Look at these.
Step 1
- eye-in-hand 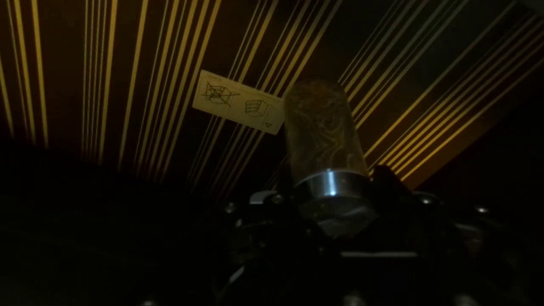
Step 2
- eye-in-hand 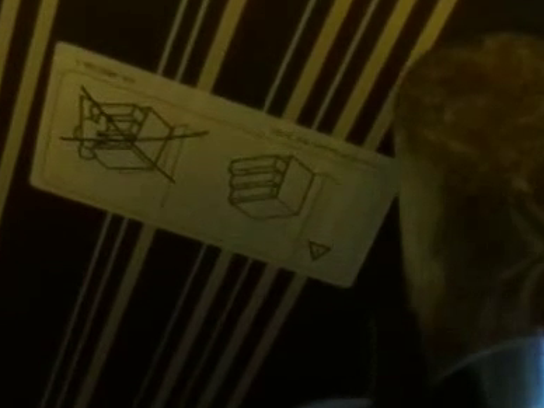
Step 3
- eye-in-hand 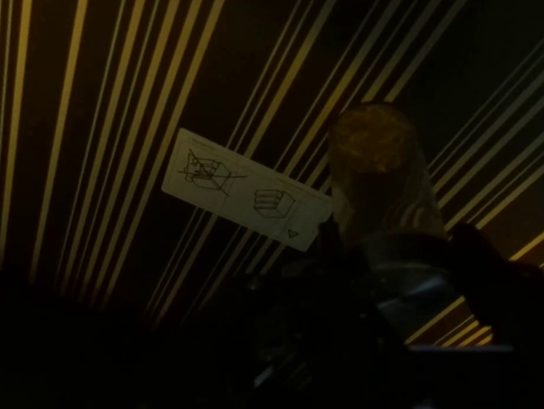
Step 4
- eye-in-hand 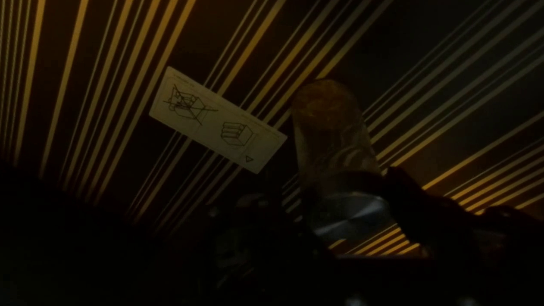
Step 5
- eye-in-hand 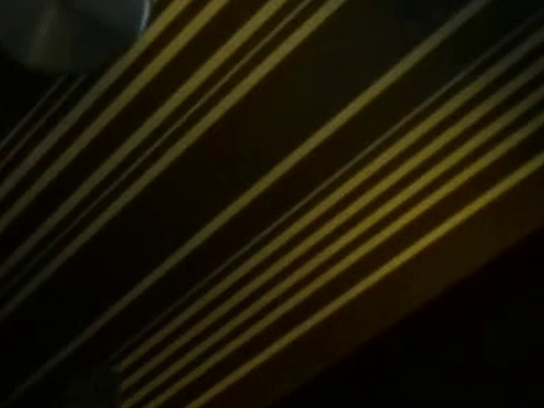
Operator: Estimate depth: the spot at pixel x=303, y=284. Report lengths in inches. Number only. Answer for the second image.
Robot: 12.5
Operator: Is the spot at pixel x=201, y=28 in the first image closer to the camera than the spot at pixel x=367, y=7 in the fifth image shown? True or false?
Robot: True.
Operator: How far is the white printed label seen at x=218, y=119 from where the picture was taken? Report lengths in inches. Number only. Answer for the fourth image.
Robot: 9.6
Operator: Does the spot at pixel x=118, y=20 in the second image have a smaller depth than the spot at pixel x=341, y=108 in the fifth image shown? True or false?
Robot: True.
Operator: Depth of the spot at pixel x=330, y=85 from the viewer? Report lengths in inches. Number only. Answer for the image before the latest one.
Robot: 8.0
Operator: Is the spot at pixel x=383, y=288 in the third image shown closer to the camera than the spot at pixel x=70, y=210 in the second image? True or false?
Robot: True.
